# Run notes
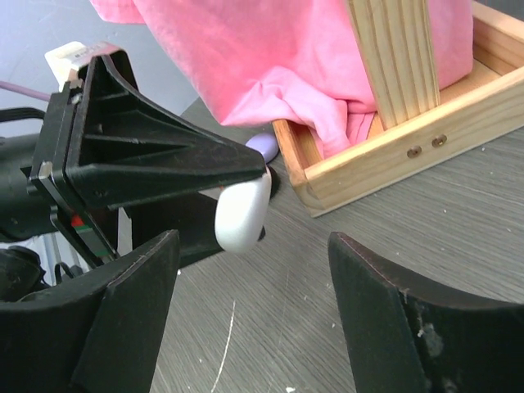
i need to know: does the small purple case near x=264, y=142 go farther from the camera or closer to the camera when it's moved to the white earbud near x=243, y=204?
closer
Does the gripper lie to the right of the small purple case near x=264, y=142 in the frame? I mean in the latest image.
no
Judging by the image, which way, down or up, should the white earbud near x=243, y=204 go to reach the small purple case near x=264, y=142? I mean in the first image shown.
up
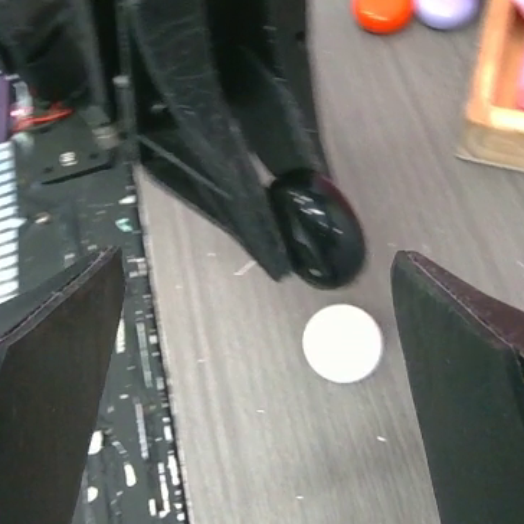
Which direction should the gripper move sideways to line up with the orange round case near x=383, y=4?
right
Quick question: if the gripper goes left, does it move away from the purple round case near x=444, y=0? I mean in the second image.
yes
